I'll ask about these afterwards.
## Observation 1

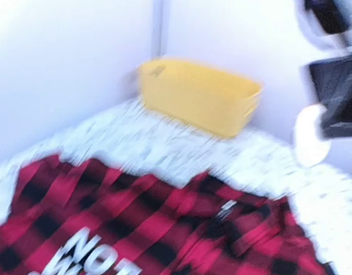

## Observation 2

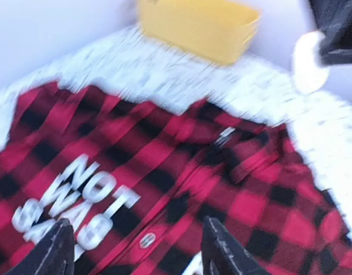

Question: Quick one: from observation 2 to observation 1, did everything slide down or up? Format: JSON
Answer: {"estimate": "down"}

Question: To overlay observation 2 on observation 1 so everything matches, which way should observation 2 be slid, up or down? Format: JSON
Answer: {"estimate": "down"}

